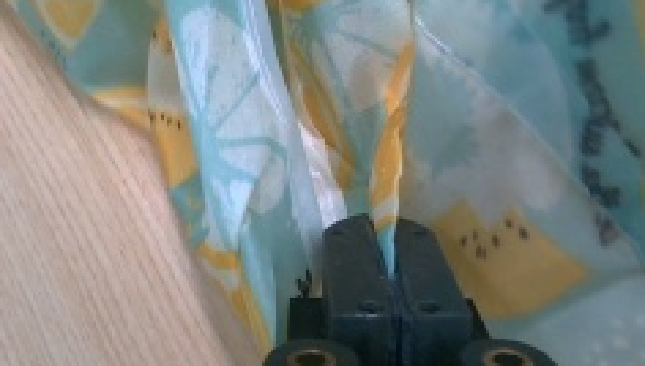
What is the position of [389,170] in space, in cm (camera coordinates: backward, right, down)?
(-11.0, 1.2, -0.2)

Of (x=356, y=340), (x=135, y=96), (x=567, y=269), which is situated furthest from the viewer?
(x=135, y=96)

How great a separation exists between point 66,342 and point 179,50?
0.216 feet

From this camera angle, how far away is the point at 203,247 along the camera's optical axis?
0.374 feet

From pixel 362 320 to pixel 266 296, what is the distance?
3.2 centimetres

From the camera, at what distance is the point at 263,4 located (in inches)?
4.69

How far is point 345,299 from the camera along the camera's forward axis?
82 mm

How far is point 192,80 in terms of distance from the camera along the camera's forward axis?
0.112m

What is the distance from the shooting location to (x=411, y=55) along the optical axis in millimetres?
115

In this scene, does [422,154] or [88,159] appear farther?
[88,159]

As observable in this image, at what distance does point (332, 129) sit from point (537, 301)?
0.170ft

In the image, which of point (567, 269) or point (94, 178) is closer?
point (567, 269)

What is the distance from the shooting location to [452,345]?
78mm

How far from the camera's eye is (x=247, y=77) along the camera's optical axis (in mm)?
115

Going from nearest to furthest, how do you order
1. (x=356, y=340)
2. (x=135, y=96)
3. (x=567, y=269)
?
(x=356, y=340), (x=567, y=269), (x=135, y=96)

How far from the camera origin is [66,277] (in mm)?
129

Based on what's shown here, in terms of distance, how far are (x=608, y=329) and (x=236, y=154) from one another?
7.2cm

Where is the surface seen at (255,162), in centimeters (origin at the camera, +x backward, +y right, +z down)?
(-11.2, -1.3, -0.4)

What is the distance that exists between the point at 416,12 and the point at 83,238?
8.7 centimetres

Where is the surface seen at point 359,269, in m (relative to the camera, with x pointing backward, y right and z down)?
(-0.089, 0.006, 0.013)

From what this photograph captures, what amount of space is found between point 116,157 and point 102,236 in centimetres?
1.8

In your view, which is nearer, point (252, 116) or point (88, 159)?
point (252, 116)

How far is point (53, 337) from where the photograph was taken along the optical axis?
124 mm
